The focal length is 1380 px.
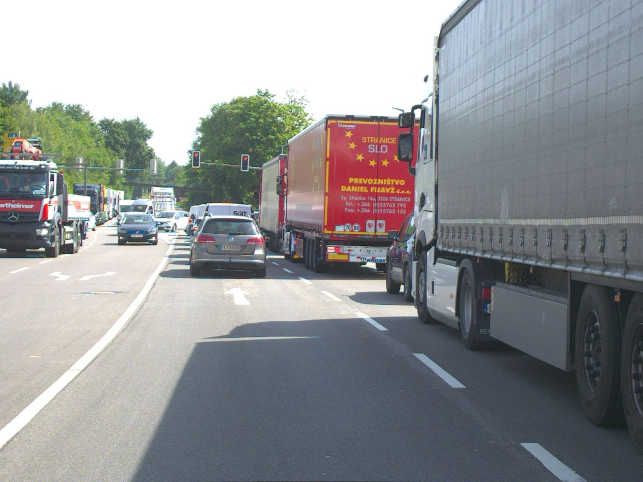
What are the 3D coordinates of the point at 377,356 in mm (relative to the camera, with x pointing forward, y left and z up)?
(15096, -616, -1251)

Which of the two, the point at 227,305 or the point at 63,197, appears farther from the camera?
the point at 63,197

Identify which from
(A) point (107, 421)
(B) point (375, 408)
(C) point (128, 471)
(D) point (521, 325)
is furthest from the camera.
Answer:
(D) point (521, 325)

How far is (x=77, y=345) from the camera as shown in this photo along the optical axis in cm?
1574

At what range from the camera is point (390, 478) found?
26.5 feet

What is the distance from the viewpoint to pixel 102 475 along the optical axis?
8.11 meters

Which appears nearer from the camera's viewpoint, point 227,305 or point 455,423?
point 455,423

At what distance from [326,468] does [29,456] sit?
1.89 m

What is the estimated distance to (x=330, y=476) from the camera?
813cm

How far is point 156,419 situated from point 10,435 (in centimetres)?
121

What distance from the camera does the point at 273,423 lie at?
10.2 m

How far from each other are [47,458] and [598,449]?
355 cm

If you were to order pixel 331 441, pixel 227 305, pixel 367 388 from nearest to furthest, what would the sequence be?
pixel 331 441, pixel 367 388, pixel 227 305

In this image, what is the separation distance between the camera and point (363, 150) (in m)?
33.6

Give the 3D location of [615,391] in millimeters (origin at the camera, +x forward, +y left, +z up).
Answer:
(9545, -2029, -1036)

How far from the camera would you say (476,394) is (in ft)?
39.1

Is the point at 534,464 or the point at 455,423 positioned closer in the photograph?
the point at 534,464

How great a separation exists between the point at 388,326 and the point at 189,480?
11159 mm

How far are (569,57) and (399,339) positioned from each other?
6987 mm

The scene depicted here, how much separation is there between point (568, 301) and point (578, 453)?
2773 mm

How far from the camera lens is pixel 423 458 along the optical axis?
8.72 m

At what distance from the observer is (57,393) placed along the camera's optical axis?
11686 mm

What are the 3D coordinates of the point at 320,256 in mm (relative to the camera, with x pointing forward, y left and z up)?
(38198, 12, -420)
